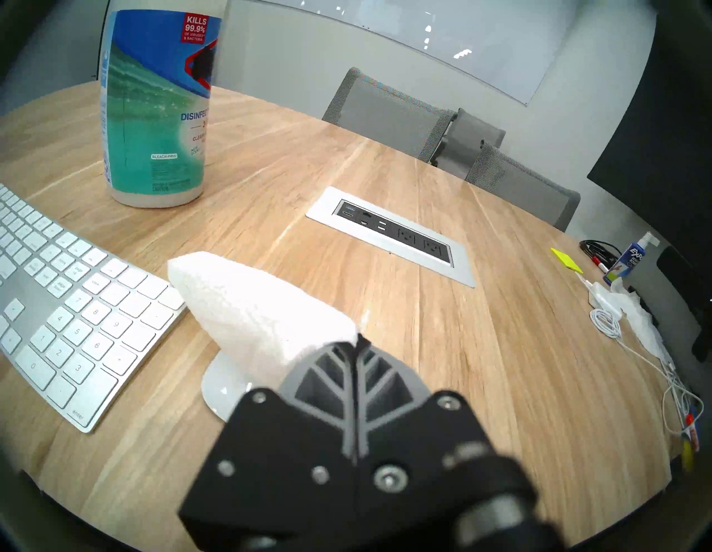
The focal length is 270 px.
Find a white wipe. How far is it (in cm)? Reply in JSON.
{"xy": [260, 319], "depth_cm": 12.9}
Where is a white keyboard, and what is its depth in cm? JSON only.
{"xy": [90, 303], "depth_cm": 15.4}
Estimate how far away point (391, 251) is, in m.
0.354
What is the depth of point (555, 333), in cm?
34.8
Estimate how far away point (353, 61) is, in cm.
208.4
